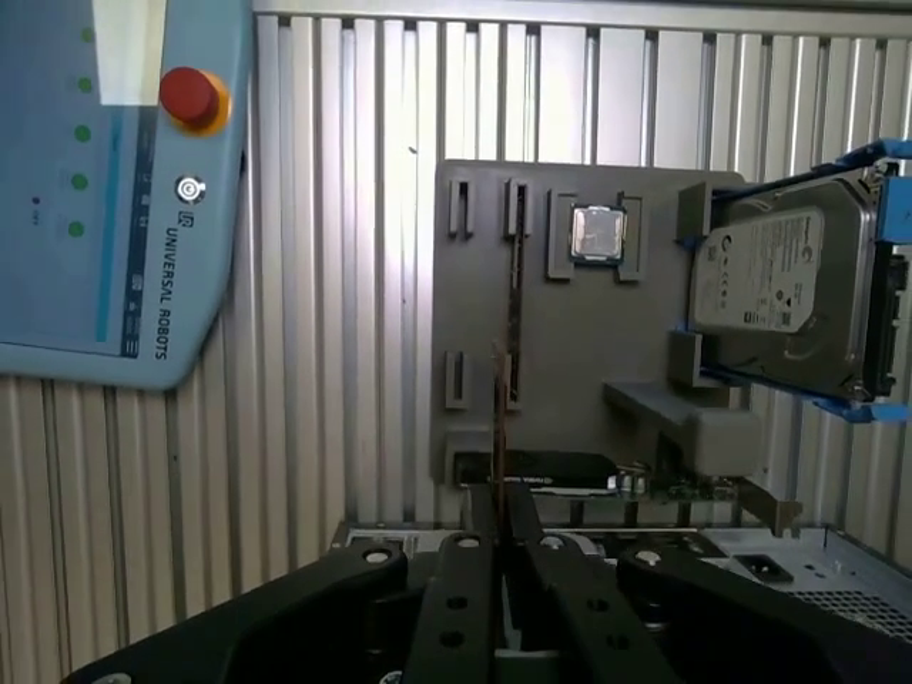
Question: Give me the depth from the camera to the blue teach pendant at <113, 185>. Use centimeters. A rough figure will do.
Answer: Roughly 33 cm.

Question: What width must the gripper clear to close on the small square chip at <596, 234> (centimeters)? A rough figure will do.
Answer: Roughly 3 cm.

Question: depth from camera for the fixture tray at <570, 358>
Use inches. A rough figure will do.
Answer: Roughly 15 in.

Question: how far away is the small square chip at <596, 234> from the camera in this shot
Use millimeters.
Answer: Roughly 360 mm.

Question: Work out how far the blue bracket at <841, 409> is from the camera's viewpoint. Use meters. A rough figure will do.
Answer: Roughly 0.25 m.

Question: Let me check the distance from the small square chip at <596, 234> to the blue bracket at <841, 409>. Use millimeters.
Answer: Roughly 172 mm.

